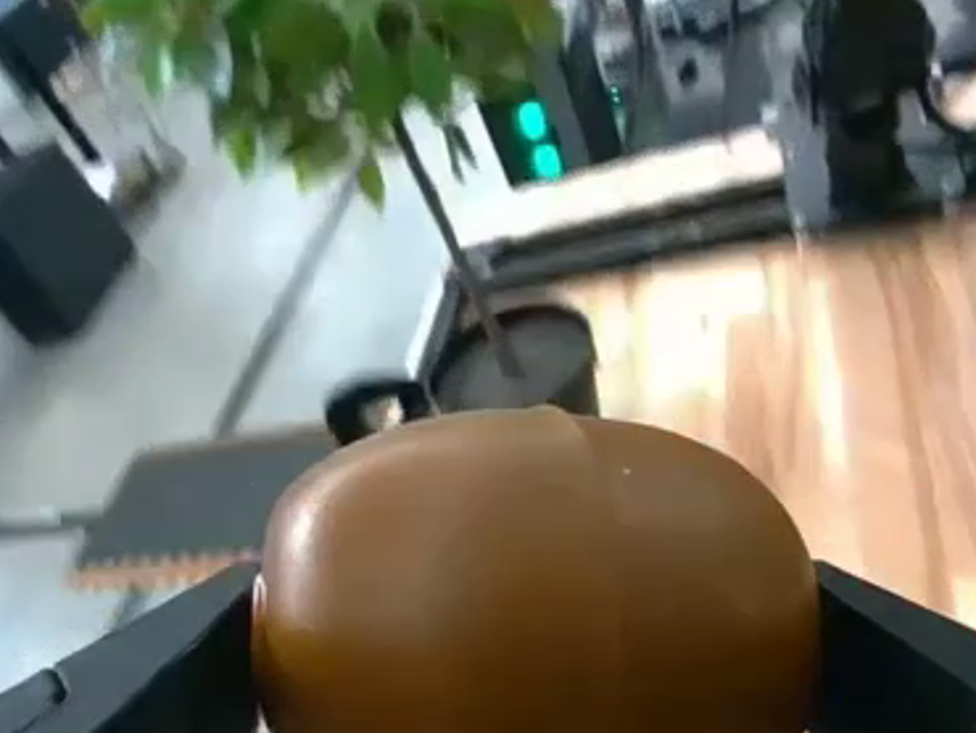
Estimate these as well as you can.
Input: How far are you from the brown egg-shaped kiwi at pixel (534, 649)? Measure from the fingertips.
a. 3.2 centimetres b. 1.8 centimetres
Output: a.
